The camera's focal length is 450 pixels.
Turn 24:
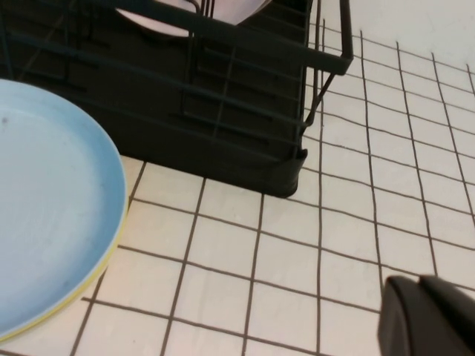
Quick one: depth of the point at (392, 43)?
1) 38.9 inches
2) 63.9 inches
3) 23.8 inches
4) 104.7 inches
3
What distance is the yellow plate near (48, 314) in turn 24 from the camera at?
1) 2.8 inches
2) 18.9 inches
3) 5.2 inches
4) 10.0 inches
4
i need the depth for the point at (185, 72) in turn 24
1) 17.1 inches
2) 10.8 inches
1
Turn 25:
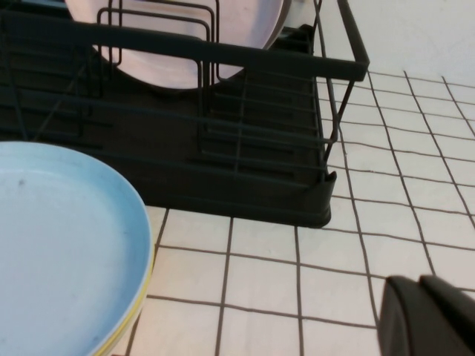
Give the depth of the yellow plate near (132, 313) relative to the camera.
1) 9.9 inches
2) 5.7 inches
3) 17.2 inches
1
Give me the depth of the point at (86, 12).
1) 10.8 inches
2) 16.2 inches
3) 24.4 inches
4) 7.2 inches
2
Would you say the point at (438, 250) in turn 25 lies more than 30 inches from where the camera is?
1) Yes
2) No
2
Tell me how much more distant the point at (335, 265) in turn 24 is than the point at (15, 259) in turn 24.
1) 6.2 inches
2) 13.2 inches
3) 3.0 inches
3
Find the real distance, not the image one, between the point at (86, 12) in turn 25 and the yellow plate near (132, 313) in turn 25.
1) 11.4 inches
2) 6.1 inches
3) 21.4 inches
1
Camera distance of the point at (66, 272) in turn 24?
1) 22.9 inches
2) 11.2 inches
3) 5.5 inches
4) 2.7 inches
2
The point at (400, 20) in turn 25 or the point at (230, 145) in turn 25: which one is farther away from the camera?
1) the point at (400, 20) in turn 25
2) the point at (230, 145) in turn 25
1
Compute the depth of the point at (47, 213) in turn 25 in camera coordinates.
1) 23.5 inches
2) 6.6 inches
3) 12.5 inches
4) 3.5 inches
3
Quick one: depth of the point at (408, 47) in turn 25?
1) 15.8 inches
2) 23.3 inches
2
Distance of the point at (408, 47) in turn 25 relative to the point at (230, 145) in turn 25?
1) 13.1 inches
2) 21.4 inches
1
